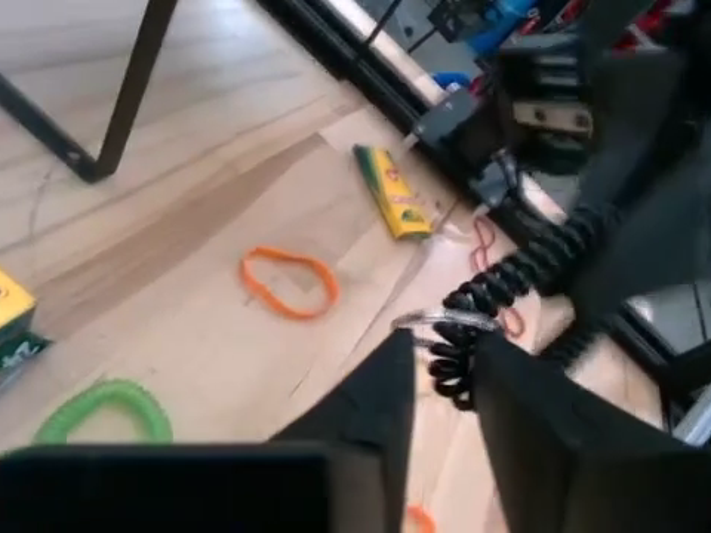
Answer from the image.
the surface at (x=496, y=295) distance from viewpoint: 10.6 cm
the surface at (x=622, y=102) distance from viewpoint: 13.5 cm
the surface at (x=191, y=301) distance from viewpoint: 27.3 cm
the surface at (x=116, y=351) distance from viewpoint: 23.6 cm
